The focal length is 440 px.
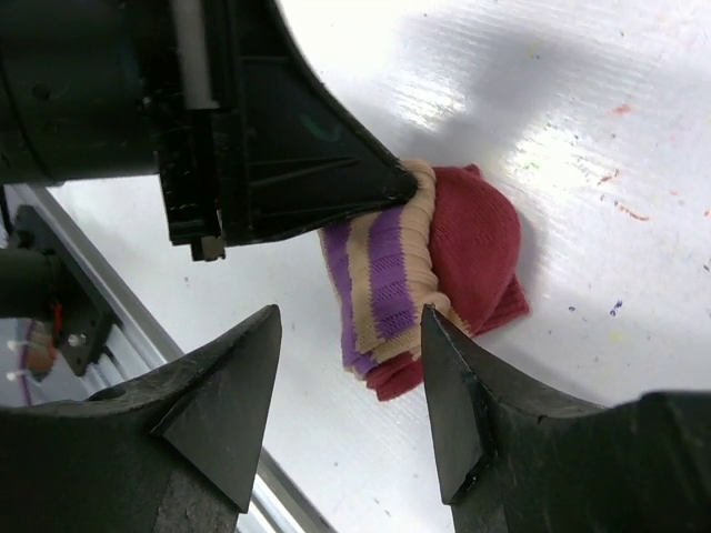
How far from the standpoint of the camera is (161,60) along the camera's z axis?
0.369 feet

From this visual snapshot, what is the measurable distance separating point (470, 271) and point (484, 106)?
80mm

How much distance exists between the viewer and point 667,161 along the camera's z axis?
0.163m

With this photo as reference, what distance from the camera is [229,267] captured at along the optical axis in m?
0.287

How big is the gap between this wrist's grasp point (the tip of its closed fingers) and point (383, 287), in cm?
2.6

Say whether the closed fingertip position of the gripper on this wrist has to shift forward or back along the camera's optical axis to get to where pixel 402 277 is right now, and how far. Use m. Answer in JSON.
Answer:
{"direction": "forward", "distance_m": 0.020}

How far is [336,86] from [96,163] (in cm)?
15.2

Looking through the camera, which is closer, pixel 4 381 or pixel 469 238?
pixel 469 238

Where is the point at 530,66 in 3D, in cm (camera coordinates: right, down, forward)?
(7.3, -8.7, 19.0)

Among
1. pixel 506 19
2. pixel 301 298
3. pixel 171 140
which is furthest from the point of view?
pixel 301 298

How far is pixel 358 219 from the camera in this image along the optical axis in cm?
18.7

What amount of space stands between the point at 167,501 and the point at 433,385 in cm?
7.1

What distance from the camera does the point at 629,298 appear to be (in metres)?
0.168

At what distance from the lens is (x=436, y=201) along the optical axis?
190 millimetres

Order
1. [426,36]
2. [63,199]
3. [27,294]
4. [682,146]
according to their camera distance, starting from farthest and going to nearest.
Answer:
[63,199] → [27,294] → [426,36] → [682,146]

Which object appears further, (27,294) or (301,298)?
(27,294)

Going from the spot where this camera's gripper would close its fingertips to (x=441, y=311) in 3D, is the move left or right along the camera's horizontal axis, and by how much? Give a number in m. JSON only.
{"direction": "right", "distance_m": 0.036}

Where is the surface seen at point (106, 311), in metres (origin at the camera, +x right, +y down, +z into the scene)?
(-0.209, 0.038, 0.351)

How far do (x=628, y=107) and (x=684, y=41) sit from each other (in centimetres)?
2.8

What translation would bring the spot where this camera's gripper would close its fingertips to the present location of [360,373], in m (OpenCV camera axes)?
(0.004, 0.024, 0.021)

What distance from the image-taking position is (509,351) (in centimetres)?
19.1

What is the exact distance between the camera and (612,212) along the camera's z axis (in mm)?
172

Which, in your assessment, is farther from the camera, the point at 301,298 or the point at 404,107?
the point at 301,298

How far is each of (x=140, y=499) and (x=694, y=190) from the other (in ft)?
0.626

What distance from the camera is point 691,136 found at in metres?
0.159

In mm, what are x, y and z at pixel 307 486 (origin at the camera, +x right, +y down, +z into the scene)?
(-33, 128, 249)

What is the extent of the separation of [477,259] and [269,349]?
92mm
